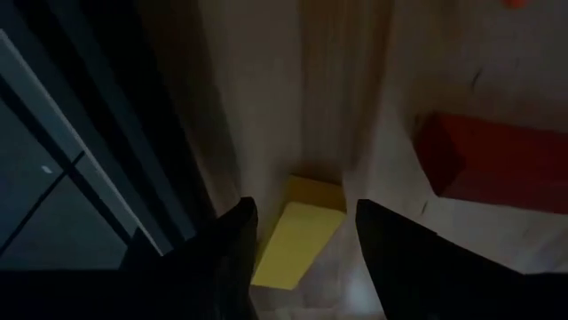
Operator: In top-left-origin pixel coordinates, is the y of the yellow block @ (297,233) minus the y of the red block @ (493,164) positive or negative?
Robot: positive
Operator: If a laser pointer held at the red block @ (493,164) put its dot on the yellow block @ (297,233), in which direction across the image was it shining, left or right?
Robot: left
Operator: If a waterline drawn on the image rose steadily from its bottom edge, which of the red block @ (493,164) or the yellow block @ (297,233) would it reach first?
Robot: the yellow block
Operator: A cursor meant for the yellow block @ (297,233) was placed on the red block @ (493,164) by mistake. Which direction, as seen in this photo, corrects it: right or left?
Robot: left
